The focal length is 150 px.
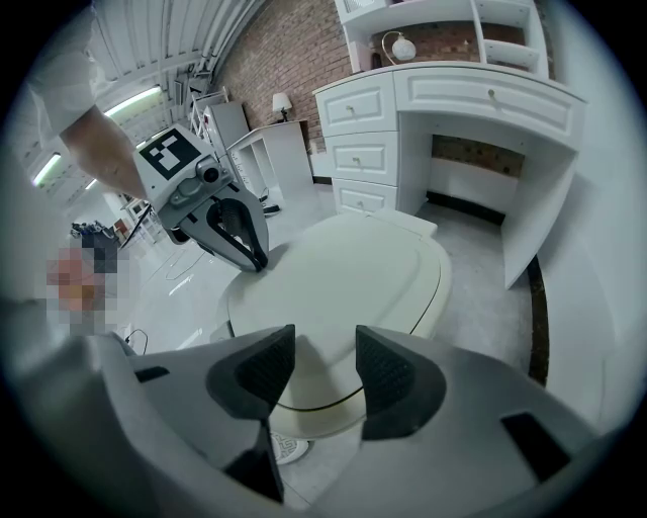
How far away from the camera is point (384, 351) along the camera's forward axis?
2.86 inches

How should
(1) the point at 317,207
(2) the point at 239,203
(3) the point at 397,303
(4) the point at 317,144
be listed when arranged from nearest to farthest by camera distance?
(3) the point at 397,303
(2) the point at 239,203
(1) the point at 317,207
(4) the point at 317,144

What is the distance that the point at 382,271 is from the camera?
14.6 centimetres

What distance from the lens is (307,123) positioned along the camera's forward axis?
4.430 ft

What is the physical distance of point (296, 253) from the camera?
18.1cm

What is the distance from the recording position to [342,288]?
0.141m

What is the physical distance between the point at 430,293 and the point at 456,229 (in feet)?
3.111

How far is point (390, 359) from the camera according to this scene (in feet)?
0.221

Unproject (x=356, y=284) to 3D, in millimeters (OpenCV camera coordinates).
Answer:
(26, 30, 141)

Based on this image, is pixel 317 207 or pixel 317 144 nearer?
pixel 317 207

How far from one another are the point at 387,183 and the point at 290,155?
4.177 feet

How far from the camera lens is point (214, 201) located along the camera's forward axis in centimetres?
15.2

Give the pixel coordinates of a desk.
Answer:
(486, 110)

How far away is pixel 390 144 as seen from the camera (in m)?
0.482

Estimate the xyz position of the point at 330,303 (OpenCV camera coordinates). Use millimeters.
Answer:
(1, 46, 134)

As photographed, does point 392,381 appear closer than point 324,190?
Yes

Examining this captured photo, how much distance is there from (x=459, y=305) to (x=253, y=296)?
675mm

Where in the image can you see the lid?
[354,268]
